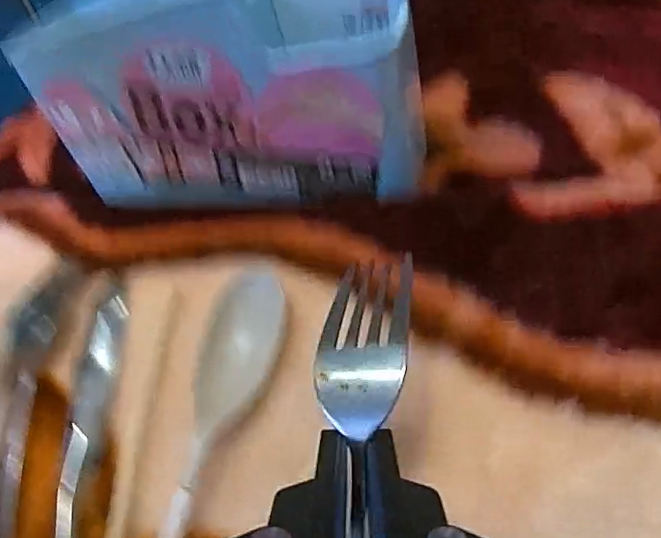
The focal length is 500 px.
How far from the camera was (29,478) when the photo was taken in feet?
0.514

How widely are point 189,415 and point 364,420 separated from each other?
75 mm

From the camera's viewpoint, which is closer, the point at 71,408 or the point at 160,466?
the point at 160,466

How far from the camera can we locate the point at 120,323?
19.3cm

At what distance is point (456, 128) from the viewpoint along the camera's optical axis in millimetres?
233

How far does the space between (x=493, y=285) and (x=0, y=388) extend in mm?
217

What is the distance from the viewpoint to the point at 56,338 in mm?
199

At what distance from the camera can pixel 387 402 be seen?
4.56 inches

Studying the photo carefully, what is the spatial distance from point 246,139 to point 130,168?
7.3 centimetres

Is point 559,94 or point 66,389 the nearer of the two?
point 66,389

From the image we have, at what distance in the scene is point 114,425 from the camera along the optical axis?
0.164 metres

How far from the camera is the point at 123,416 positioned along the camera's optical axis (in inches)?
6.52

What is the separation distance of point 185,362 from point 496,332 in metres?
0.110

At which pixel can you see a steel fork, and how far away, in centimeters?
[360, 357], 12.3 centimeters

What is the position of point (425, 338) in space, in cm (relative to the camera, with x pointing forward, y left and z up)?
(15.8, -3.1, -2.3)

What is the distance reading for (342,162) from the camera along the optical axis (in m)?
0.200

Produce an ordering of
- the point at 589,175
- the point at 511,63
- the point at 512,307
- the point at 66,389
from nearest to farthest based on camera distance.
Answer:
the point at 512,307 → the point at 66,389 → the point at 589,175 → the point at 511,63

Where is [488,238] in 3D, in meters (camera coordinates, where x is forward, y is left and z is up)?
(0.175, -0.058, 0.012)
